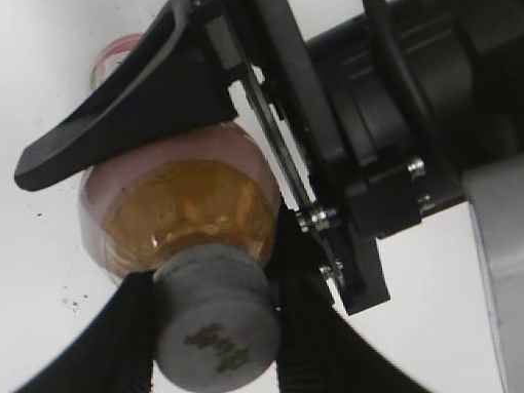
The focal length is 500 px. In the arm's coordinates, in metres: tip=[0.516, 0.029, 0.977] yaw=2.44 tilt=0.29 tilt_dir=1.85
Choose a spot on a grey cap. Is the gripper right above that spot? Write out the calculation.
Grey cap: pixel (215, 326)
Going straight down, the gripper lands at: (218, 315)
Error right in the picture ≈ -0.005 m
Error up in the picture ≈ 0.013 m, after correcting for the viewing angle (in raw pixels, the point is below the landing spot)
Picture right, in the arm's axes = (cos(yaw), sin(yaw)) = (cos(2.44), sin(2.44)) = (-0.764, 0.645)
Picture up, in the arm's axes = (-sin(yaw), cos(yaw)) = (-0.645, -0.764)
Move = error right × picture right + error up × picture up = -0.005 × (-0.764, 0.645) + 0.013 × (-0.645, -0.764) = (-0.005, -0.013) m
Goal = tip + move = (0.516, 0.029) + (-0.005, -0.013) = (0.511, 0.016) m
Length of the move = √((-0.005)² + (-0.013)²) = 0.014 m
Lined up (within 0.02 m)? 0.014 < 0.02, so yes
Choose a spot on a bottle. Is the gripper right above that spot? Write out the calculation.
Bottle: pixel (176, 203)
Going straight down, the gripper lands at: (218, 315)
Error right in the picture ≈ -0.005 m
Error up in the picture ≈ 0.018 m
Picture right, in the arm's axes = (cos(yaw), sin(yaw)) = (cos(2.44), sin(2.44)) = (-0.764, 0.645)
Picture up, in the arm's axes = (-sin(yaw), cos(yaw)) = (-0.645, -0.764)
Move = error right × picture right + error up × picture up = -0.005 × (-0.764, 0.645) + 0.018 × (-0.645, -0.764) = (-0.008, -0.017) m
Goal = tip + move = (0.516, 0.029) + (-0.008, -0.017) = (0.508, 0.012) m
Length of the move = √((-0.008)² + (-0.017)²) = 0.019 m
Lined up (within 0.02 m)? 0.019 < 0.02, so yes
